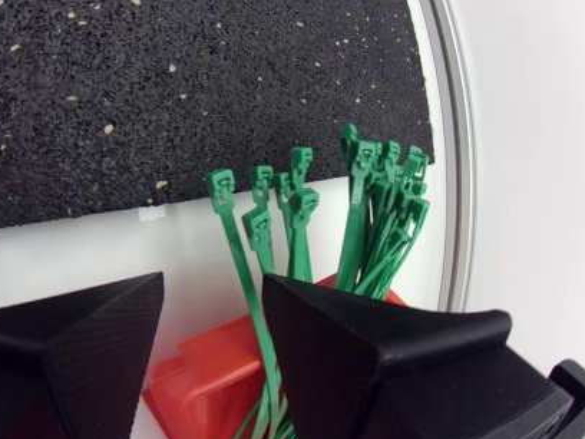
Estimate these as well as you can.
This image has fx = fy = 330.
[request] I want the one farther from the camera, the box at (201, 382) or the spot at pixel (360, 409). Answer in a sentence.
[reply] Of the box at (201, 382) and the spot at pixel (360, 409), the one sitting further away is the box at (201, 382).
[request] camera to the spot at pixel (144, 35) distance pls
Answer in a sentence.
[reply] The picture puts the spot at pixel (144, 35) at a depth of 0.133 meters.
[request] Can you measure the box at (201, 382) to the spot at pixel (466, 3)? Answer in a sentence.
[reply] The distance separating the box at (201, 382) and the spot at pixel (466, 3) is roughly 0.546 meters.
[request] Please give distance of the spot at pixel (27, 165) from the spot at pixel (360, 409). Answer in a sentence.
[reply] The actual distance between the spot at pixel (27, 165) and the spot at pixel (360, 409) is close to 0.151 meters.
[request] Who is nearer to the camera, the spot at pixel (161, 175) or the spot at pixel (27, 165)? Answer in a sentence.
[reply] Comparing the spot at pixel (161, 175) and the spot at pixel (27, 165), the smaller distance from the camera belongs to the spot at pixel (27, 165).
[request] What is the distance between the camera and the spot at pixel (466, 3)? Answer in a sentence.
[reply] Along the camera's viewing axis, the spot at pixel (466, 3) is 0.359 meters out.
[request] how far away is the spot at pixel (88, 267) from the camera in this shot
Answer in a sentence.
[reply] In camera coordinates, the spot at pixel (88, 267) has a depth of 0.140 meters.
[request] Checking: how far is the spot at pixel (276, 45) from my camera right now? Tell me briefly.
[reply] The depth of the spot at pixel (276, 45) is 0.188 meters.
